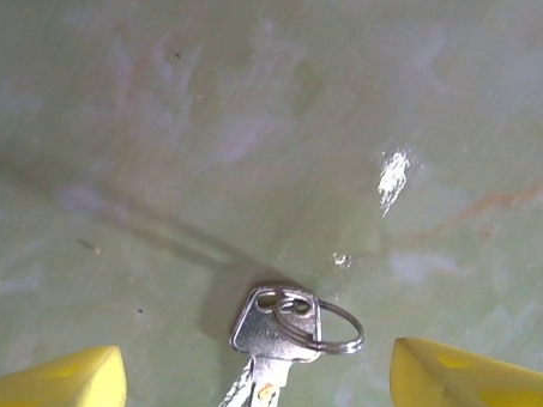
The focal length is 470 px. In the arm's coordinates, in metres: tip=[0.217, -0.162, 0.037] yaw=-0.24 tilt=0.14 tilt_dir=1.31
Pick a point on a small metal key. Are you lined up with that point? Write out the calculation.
Small metal key: pixel (258, 336)
Where the gripper would land: (256, 290)
Gap right in the picture ≈ 0.000 m
Gap up in the picture ≈ -0.014 m
Picture right, in the arm's axes = (cos(yaw), sin(yaw)) = (cos(-0.24), sin(-0.24)) = (0.971, -0.238)
Picture up, in the arm's axes = (-sin(yaw), cos(yaw)) = (0.238, 0.971)
Move = gap right * picture right + gap up * picture up = 0.000 * (0.971, -0.238) + (-0.014) * (0.238, 0.971) = (-0.003, -0.014) m
Target = tip + move = (0.217, -0.162) + (-0.003, -0.014) = (0.214, -0.176) m
Distance to move = sqrt((-0.003)^2 + (-0.014)^2) = 0.014 m
Lined up (within 0.02 m)? 0.014 < 0.02, so yes
